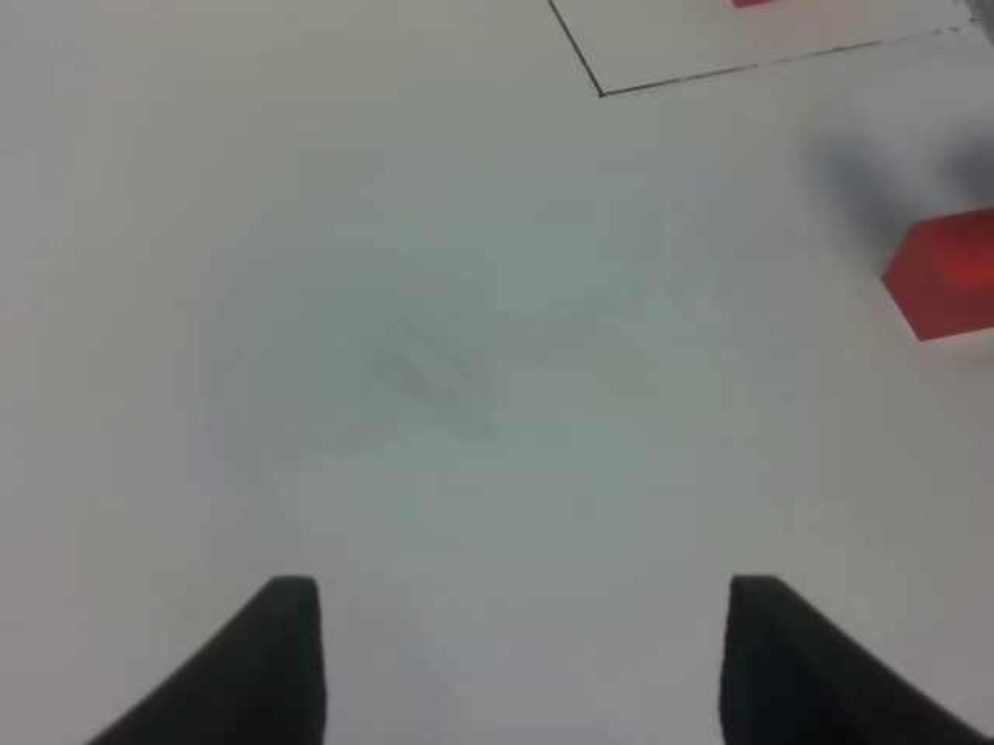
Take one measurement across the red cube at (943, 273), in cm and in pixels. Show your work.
Actual span ≈ 5.5 cm
Opposite edges: (933, 219), (954, 334)
Span in pixels = sqrt((954 - 933)^2 + (334 - 219)^2) = 117 px
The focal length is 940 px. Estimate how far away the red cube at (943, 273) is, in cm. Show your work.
Depth = focal length * actual span / span in pixels = 940 * 5.5 / 117 = 44.2 cm
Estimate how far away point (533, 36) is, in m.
0.565
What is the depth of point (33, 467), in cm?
38.7
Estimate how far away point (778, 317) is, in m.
0.447
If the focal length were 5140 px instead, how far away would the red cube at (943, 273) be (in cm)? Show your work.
Depth = focal length * actual span / span in pixels = 5140 * 5.5 / 117 = 241.6 cm
